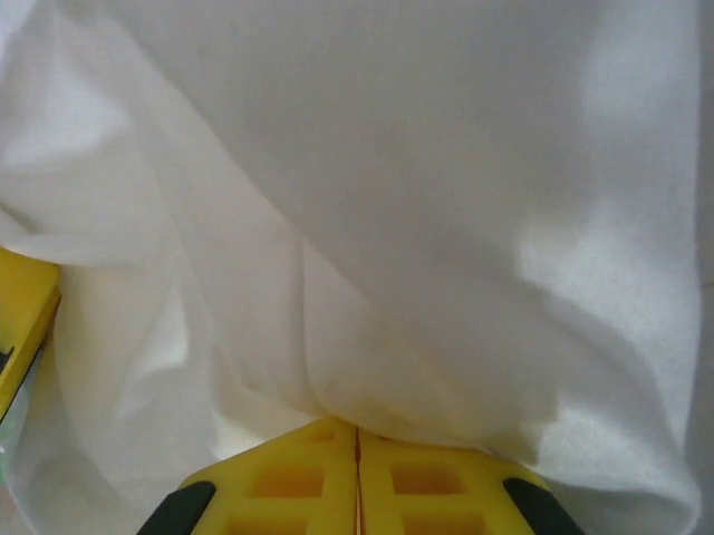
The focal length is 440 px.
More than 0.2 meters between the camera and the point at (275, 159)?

no

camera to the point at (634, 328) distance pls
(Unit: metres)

Looks like 0.068 meters.

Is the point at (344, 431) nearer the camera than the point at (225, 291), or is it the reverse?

the point at (344, 431)

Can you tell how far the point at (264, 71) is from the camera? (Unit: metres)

Looks like 0.086 meters.

